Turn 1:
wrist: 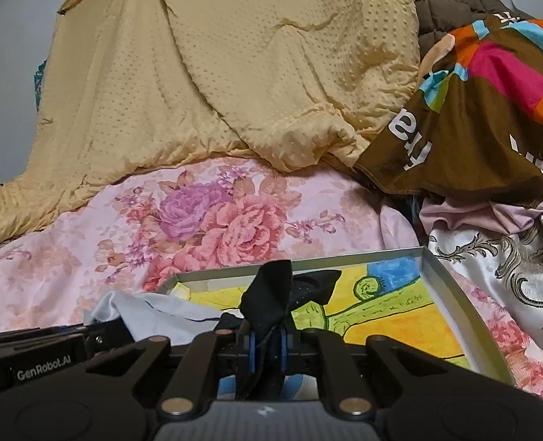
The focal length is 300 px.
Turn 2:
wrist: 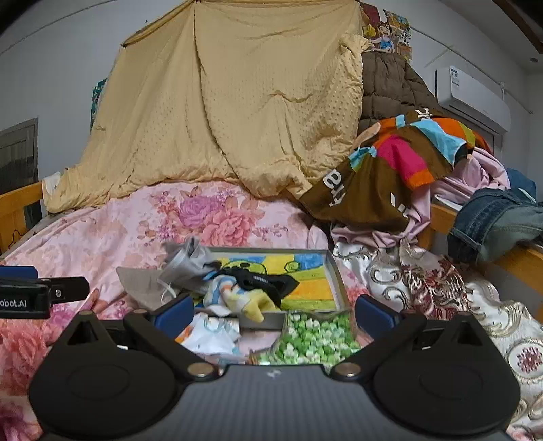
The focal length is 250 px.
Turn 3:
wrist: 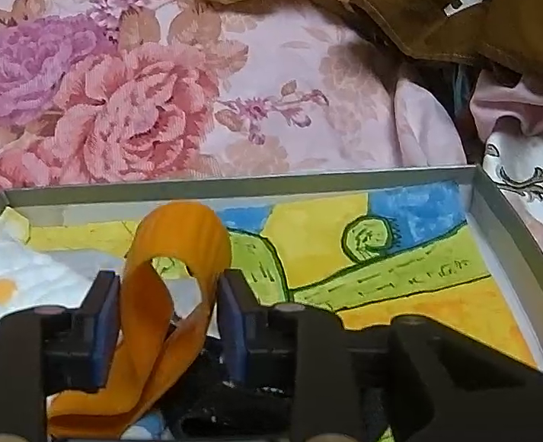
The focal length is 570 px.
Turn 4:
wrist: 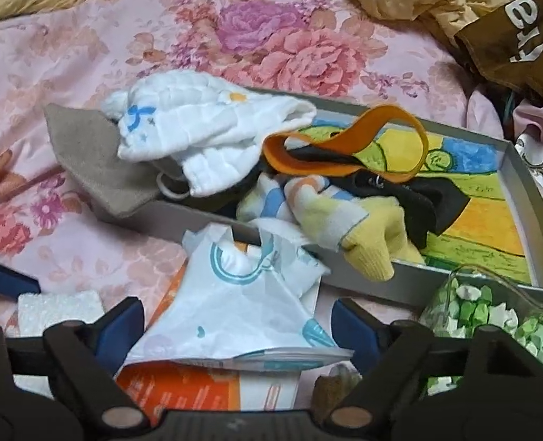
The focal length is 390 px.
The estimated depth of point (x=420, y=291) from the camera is 0.21 m.
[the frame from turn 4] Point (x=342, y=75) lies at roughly 0.48 m from the camera.
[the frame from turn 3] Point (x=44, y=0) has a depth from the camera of 0.49 m.
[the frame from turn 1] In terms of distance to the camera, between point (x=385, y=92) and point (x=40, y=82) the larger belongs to point (x=40, y=82).
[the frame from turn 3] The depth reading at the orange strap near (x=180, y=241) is 0.15 m.
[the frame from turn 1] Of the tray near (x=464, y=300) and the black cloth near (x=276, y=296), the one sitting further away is the tray.
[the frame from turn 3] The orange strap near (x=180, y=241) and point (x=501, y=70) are 0.35 m apart.
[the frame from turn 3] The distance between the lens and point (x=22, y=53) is 0.46 m.
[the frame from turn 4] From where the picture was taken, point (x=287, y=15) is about 0.52 m away.
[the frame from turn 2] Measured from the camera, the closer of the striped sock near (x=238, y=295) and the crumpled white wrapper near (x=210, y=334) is the crumpled white wrapper.
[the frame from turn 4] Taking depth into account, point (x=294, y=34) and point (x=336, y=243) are 0.42 m apart.
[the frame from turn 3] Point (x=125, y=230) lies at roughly 0.38 m from the camera.
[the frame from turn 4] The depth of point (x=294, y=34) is 0.51 m.
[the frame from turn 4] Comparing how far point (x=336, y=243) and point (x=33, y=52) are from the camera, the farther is point (x=33, y=52).
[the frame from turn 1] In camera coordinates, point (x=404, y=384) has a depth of 0.06 m.
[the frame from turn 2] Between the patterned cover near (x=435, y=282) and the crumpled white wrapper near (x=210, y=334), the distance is 0.35 m.
